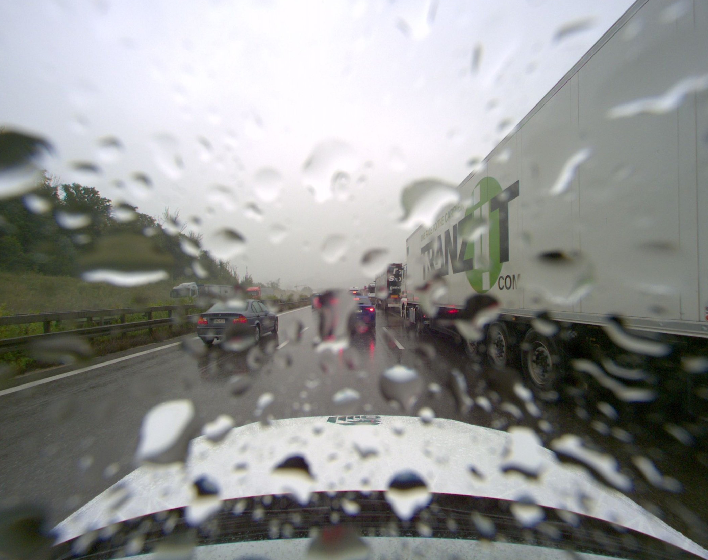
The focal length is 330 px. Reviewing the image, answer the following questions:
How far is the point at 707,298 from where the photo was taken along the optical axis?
224 cm

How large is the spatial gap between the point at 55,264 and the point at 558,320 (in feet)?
245

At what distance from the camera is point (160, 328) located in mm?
12926

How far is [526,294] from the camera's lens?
473cm

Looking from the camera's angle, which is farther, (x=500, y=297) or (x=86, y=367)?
(x=86, y=367)

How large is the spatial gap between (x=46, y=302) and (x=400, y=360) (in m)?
37.4

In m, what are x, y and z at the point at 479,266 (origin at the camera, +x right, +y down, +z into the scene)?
(2.47, -0.25, 6.44)

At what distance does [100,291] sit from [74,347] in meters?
43.4

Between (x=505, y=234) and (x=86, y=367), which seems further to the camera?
(x=86, y=367)

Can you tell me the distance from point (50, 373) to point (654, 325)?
31.3ft

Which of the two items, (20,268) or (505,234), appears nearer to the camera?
(505,234)

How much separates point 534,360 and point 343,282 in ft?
32.1

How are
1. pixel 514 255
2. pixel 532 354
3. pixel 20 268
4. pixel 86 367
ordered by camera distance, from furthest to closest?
pixel 20 268, pixel 86 367, pixel 514 255, pixel 532 354

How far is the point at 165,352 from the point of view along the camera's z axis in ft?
30.1

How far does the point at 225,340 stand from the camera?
30.5 feet

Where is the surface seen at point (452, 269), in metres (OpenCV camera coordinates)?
(2.49, -0.26, 8.25)

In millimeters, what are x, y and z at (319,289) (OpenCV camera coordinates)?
(-3853, 1079, 37116)

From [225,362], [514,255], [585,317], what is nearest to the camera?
[585,317]

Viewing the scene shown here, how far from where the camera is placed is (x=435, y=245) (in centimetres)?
982

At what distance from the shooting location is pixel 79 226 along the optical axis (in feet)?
261

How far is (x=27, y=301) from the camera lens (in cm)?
3234

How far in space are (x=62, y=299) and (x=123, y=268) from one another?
152ft

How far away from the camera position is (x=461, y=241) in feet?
25.1
